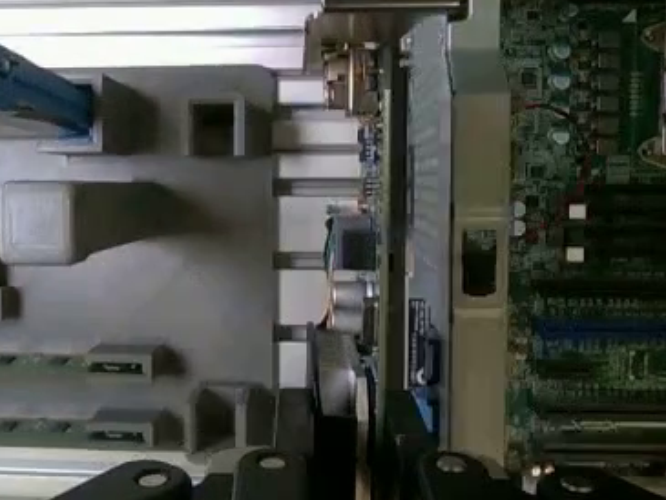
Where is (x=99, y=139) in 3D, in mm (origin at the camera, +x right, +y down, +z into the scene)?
(-113, -53, 339)

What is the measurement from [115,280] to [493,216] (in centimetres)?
23.7

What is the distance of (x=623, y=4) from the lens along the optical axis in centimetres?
35.4

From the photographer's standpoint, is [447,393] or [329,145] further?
[329,145]

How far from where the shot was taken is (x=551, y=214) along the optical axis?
14.30 inches

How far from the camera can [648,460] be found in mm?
371

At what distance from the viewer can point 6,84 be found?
25.2cm

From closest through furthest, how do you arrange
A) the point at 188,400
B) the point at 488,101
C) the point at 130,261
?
the point at 488,101 < the point at 188,400 < the point at 130,261

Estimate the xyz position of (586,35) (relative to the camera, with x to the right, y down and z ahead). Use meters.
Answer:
(0.124, -0.106, 0.356)

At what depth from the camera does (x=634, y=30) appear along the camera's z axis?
1.165ft

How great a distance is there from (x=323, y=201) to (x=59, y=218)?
0.172 m

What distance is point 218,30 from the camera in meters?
0.380

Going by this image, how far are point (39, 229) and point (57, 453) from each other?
205mm

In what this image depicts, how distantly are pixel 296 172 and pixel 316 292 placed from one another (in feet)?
0.216

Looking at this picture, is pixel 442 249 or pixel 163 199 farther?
pixel 163 199

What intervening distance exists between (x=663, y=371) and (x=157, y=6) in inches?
12.74

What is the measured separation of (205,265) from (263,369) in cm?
6.4

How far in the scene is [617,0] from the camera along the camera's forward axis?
0.353 meters

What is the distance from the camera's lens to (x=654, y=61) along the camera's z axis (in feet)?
1.166

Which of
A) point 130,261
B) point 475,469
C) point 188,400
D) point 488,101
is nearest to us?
point 475,469

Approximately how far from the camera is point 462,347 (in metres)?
0.218

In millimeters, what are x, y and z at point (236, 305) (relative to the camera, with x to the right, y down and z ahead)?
(-52, 30, 384)

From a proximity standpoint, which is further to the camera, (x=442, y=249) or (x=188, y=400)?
(x=188, y=400)
